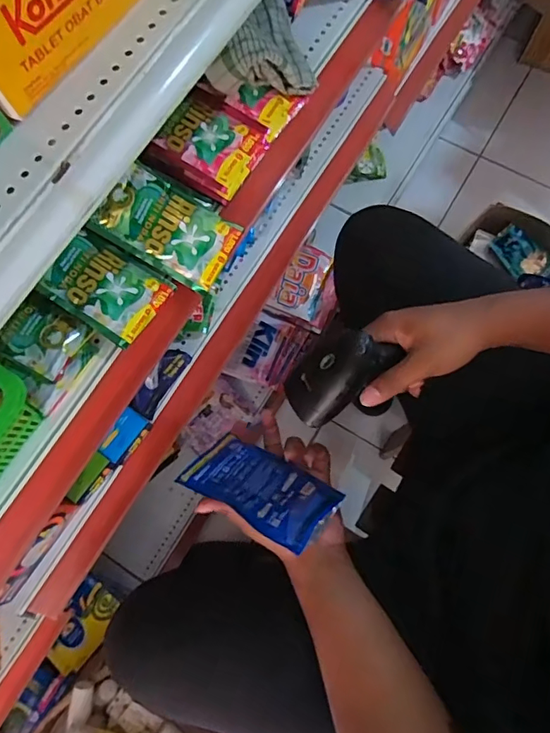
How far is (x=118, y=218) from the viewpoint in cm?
42.5

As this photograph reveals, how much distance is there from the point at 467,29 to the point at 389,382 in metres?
1.094

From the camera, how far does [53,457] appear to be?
0.445 metres

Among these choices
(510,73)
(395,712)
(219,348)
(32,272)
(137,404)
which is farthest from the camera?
(510,73)

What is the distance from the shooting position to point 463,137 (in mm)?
1237

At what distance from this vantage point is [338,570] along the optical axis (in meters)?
0.465

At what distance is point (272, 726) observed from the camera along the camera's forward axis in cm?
48.1

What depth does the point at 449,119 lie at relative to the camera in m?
1.215

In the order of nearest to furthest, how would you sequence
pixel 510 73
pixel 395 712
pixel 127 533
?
pixel 395 712, pixel 127 533, pixel 510 73

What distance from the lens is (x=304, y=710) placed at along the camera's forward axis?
1.655 ft

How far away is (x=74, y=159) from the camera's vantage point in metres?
0.279

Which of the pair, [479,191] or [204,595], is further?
[479,191]

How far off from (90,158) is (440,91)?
1.140 m

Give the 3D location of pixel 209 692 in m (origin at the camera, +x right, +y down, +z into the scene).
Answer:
(-0.068, 0.339, 0.500)

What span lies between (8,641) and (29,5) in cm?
69.3

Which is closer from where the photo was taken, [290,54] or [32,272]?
[32,272]

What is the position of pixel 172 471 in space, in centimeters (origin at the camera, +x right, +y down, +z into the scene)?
(-20.2, 20.8, 94.8)

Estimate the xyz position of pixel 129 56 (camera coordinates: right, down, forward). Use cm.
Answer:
(-8.9, -19.0, 29.5)

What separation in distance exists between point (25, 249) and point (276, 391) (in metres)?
0.722

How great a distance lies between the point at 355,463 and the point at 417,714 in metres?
0.643

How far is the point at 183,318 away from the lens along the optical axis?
0.456 metres

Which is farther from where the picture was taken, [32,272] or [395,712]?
[395,712]

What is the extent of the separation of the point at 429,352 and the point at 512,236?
0.652m
